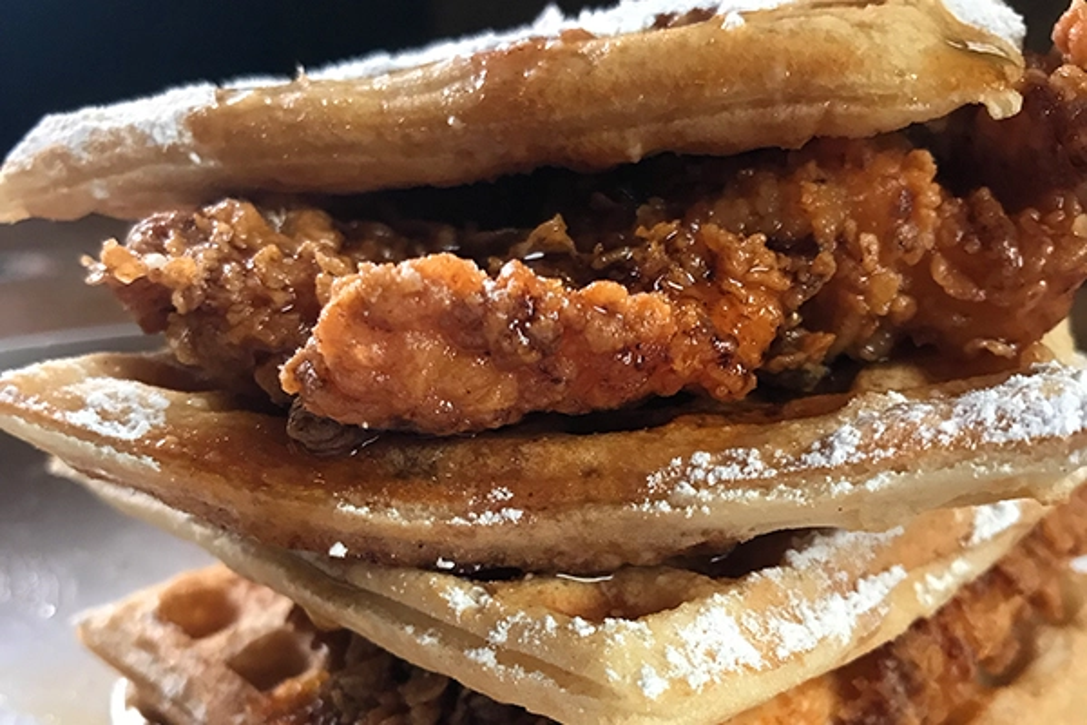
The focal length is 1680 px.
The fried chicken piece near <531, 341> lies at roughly 22cm from the camera.
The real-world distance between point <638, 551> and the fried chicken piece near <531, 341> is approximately 4cm.
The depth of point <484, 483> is 24cm.
